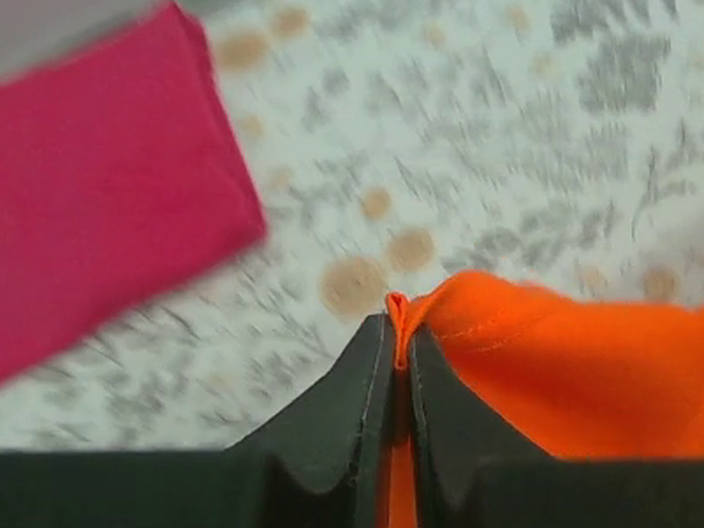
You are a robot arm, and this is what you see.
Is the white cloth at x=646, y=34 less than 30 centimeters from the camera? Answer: Nope
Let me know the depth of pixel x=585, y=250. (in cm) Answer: 39.0 centimeters
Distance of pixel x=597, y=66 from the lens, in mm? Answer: 433 millimeters
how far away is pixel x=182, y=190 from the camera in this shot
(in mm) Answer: 434 millimeters
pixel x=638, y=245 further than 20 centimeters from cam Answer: Yep
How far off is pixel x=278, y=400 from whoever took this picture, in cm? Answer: 39.4 centimeters
